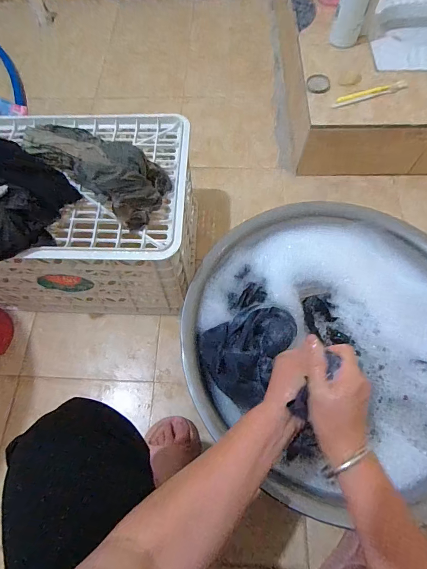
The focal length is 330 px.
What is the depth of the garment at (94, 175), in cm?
57.2
